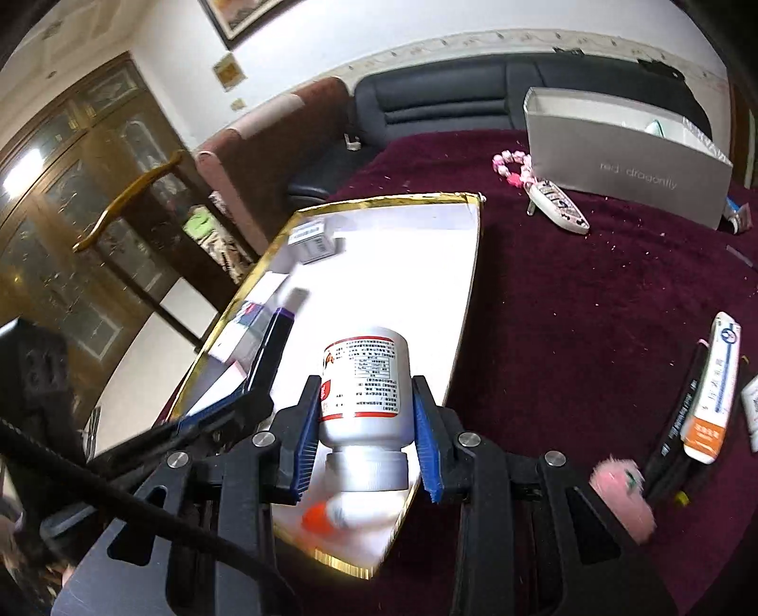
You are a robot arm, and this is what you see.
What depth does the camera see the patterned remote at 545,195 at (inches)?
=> 9.4
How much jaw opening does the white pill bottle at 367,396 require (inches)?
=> 1.2
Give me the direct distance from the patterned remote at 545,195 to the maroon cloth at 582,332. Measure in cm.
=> 14.9
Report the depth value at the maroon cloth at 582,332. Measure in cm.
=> 17.2
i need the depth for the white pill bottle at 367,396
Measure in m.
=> 0.092
